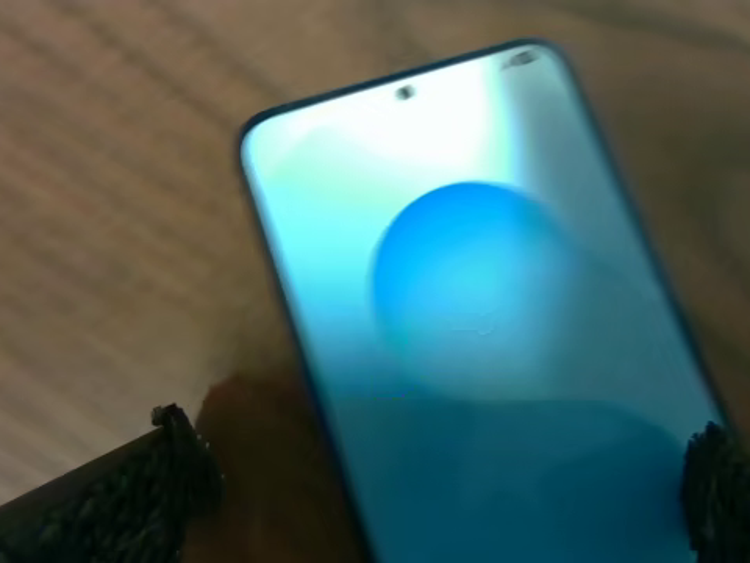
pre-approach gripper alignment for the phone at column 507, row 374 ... right: 1.3 centimeters, up: 1.3 centimeters
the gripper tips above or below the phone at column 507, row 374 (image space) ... below
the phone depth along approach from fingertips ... 1.0 centimeters
